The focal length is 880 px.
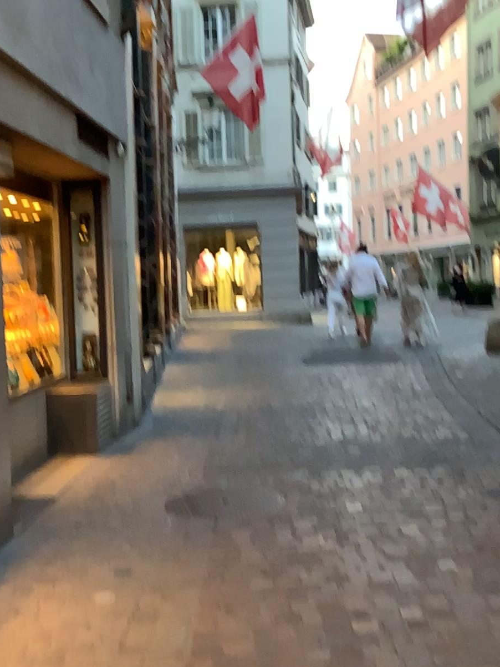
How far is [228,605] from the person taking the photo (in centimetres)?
361

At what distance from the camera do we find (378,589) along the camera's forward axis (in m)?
3.74

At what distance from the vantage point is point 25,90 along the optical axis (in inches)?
189

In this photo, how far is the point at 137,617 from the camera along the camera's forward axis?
3.53 m

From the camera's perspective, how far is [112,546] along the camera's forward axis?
4428 millimetres

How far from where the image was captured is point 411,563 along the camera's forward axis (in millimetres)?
4049

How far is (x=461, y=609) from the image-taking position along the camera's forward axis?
11.6 feet

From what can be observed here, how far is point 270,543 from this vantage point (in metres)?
4.45
